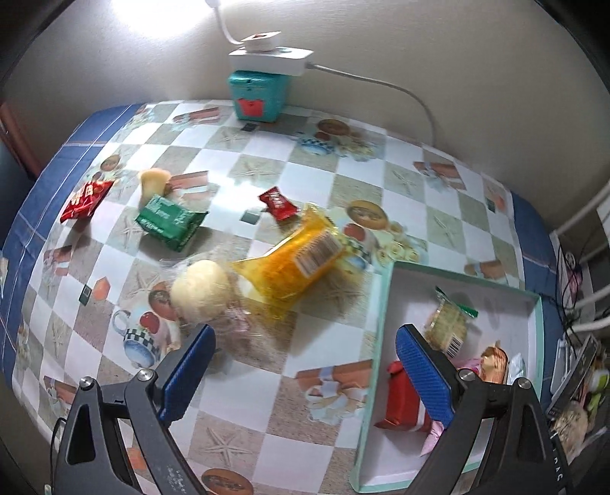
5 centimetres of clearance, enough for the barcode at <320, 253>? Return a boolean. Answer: True
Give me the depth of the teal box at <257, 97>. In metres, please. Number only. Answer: 0.276
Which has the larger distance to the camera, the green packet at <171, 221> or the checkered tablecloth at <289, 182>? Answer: checkered tablecloth
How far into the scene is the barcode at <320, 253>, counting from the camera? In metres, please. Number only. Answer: 0.203
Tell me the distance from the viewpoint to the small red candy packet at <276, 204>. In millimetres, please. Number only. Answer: 245
